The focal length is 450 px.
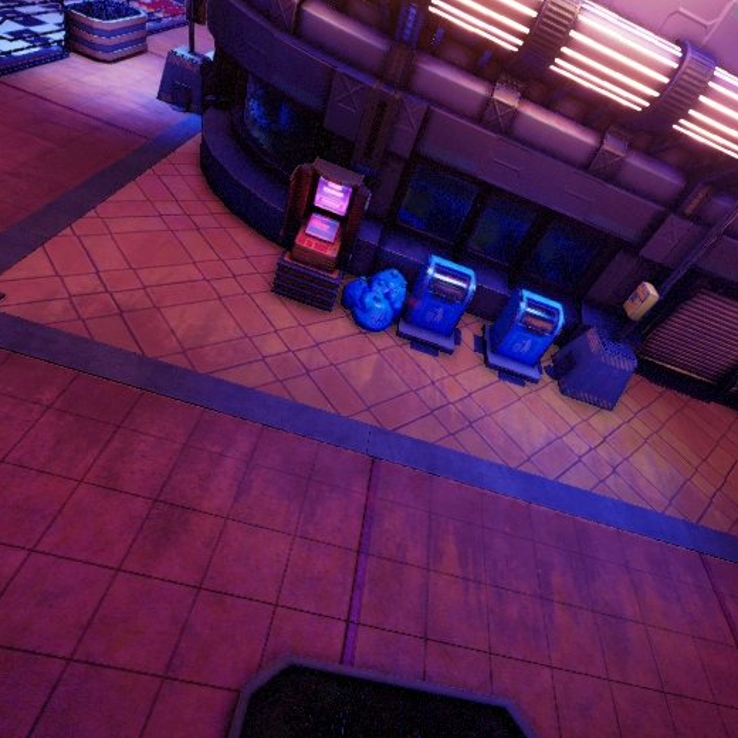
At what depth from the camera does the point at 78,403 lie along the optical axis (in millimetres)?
5057

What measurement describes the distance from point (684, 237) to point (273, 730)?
27.7 feet

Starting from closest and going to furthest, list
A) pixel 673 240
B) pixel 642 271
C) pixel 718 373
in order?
pixel 673 240
pixel 642 271
pixel 718 373

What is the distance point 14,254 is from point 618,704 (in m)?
8.91

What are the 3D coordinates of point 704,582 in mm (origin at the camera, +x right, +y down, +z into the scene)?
(4616, 2941, 5871)

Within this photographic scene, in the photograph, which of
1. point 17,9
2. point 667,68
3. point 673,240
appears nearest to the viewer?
point 667,68

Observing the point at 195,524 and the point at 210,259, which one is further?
the point at 210,259

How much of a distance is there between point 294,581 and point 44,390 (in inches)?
132

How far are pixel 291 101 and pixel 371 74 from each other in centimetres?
149

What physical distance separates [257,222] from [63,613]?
258 inches

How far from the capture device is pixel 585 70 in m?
5.70

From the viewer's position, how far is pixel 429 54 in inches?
261

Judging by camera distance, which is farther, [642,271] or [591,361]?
[642,271]

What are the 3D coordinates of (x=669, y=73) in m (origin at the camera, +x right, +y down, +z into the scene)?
(3.71, -3.63, 5.53)

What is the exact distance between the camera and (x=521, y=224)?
27.1 feet

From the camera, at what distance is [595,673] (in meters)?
4.57

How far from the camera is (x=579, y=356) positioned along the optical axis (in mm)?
7871

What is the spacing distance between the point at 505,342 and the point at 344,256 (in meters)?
3.17

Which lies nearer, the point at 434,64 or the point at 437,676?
the point at 437,676

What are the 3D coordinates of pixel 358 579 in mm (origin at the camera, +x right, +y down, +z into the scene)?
(-100, 2158, 4565)

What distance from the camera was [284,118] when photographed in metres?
7.99

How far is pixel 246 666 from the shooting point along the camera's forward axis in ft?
12.4

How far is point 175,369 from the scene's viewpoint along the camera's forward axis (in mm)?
5729
